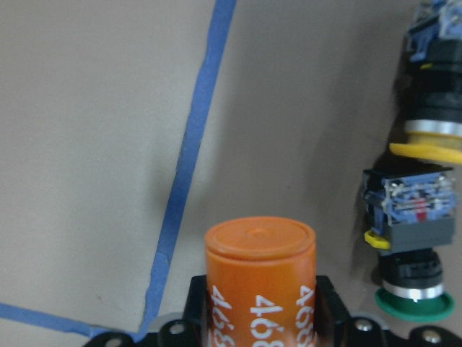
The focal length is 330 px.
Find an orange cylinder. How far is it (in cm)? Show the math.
Position in the image: (260, 256)
Opposite edges: (207, 281), (315, 281)
Apparent size = 315 - 207 = 108 px
Real size ~ 4.4 cm
Distance from the camera = focal length * real size / apparent size = 330 * 4.4 / 108 = 13.4 cm
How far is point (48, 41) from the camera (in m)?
0.170
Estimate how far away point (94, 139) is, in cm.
18.0
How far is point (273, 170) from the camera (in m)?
0.186
